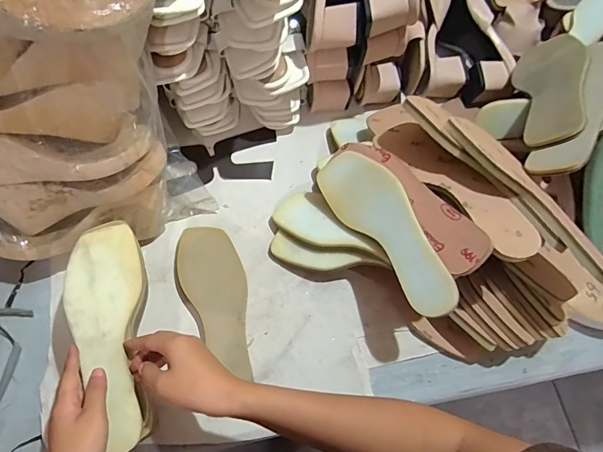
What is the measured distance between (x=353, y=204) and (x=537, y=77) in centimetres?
31.5

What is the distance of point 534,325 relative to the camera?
521mm

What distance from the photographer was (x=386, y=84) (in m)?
0.690

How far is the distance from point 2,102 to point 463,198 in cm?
49.3

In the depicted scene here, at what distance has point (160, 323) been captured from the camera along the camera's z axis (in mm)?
512

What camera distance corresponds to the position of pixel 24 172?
0.416 metres

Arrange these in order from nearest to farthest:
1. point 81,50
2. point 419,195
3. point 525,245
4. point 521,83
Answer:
point 81,50
point 525,245
point 419,195
point 521,83

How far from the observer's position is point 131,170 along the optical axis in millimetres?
458

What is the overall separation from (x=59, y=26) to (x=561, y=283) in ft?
1.925

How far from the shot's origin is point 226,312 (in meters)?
0.507

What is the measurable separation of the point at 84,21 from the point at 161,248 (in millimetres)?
296

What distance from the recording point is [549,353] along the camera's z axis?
0.561 metres

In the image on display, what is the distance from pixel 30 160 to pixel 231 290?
27.6cm

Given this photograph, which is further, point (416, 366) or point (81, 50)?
point (416, 366)

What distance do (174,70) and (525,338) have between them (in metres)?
0.542

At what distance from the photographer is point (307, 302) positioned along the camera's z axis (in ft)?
1.800

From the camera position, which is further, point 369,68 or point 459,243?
point 369,68

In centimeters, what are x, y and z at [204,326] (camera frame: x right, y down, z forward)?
(-12.7, 13.1, 50.5)

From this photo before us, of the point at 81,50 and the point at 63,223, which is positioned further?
the point at 63,223

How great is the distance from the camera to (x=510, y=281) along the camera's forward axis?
0.532m

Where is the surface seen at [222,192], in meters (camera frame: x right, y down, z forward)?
(-0.120, -0.050, 0.603)

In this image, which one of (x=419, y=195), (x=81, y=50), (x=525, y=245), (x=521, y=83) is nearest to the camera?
(x=81, y=50)

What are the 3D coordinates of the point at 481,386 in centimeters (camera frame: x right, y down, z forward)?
(22.7, 20.7, 53.3)
